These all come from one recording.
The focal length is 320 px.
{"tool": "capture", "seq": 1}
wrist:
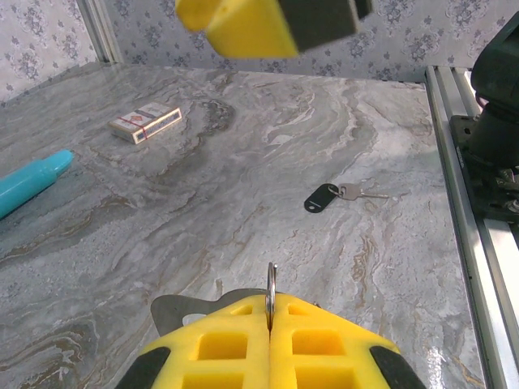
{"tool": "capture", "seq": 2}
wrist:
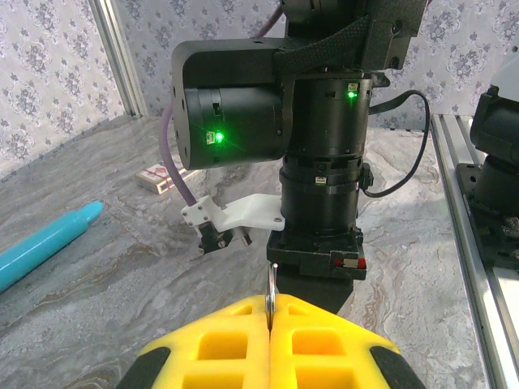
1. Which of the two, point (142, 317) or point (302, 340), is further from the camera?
point (142, 317)
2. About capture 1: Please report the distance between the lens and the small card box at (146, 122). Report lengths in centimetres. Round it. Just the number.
45
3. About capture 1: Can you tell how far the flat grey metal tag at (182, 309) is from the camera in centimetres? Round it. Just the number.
25
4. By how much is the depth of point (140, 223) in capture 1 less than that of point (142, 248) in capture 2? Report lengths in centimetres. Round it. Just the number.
6
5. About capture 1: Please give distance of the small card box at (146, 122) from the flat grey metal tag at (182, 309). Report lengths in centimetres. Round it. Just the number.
30
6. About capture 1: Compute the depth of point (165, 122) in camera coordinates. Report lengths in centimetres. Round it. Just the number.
47
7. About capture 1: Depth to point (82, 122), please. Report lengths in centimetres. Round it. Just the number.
50
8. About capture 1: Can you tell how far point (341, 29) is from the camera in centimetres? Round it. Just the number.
14
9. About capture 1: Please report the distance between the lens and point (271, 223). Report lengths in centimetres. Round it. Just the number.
32
